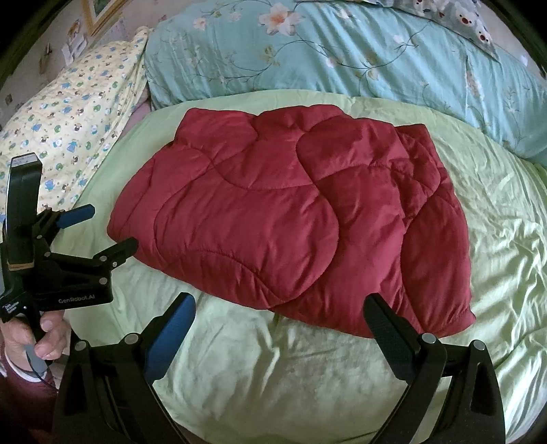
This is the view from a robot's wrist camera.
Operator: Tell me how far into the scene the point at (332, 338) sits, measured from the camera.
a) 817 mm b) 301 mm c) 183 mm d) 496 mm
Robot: c)
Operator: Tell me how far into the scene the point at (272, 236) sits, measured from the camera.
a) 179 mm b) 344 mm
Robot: a)
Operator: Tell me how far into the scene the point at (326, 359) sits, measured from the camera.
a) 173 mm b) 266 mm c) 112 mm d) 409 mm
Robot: a)
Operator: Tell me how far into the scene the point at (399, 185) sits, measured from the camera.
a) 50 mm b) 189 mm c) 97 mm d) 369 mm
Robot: b)
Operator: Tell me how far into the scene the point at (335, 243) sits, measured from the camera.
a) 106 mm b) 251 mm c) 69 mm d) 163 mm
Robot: d)
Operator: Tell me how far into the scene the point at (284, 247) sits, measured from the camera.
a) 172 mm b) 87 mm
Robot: a)
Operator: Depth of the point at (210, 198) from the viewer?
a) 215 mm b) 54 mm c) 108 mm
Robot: a)
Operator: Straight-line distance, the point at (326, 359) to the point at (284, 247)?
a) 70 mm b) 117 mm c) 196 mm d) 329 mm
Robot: b)
